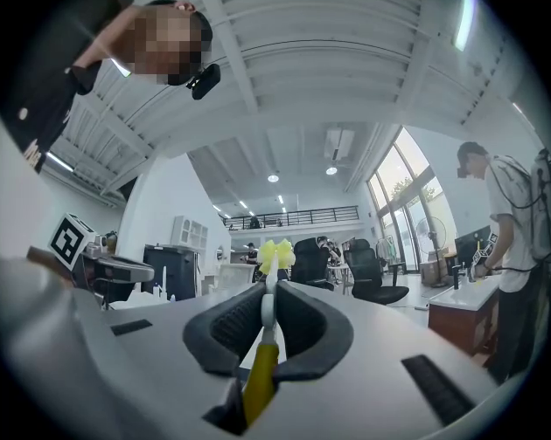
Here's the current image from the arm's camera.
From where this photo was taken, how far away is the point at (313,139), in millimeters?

4369 millimeters.

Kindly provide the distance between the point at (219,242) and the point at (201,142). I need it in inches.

133.9 inches.

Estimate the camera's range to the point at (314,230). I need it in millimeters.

5979 millimeters.

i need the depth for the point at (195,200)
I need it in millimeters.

3235 millimeters.

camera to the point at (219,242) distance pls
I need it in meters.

4.169 meters.

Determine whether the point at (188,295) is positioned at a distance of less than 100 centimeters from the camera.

No.

